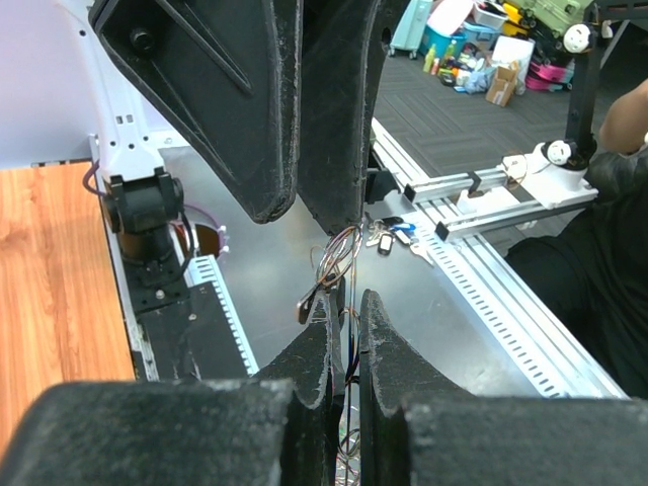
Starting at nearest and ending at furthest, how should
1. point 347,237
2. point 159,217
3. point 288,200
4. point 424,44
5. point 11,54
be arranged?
point 288,200 → point 347,237 → point 159,217 → point 11,54 → point 424,44

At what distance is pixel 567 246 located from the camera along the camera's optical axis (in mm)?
882

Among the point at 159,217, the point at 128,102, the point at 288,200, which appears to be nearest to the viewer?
the point at 288,200

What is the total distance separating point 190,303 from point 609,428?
0.592 metres

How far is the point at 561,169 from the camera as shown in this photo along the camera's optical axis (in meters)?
0.842

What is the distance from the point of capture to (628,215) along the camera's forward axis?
831 mm

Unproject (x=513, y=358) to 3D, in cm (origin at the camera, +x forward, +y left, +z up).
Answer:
(60.4, -27.1, -16.6)

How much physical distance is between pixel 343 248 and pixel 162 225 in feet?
1.575

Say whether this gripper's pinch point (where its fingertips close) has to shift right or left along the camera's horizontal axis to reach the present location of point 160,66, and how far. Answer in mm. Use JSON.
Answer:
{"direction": "left", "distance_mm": 60}

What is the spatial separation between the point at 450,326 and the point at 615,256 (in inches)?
18.09

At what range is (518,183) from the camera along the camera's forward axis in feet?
2.904

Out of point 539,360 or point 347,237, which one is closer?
point 347,237

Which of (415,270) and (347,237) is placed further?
(415,270)

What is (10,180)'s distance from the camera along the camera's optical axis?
0.700 metres

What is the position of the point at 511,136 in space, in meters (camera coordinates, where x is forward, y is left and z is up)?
(2.901, -1.282, 0.729)

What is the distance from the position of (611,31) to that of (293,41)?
2.729 ft

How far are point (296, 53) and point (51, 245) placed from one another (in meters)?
0.627

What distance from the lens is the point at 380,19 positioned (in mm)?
158

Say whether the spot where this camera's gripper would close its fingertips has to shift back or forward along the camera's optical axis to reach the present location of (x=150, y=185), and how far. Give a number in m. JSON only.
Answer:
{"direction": "forward", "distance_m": 0.378}

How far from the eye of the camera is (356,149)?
156mm

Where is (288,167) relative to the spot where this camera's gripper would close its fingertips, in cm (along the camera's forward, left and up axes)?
(-3.0, 1.9, 3.9)

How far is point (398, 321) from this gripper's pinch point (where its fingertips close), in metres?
0.492

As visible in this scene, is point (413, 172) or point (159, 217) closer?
point (159, 217)

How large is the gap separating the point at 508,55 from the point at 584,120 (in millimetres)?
3100

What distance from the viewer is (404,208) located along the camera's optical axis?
2.633 feet

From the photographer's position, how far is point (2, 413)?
463 mm

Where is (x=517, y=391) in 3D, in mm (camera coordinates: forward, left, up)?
(570, -262, -201)
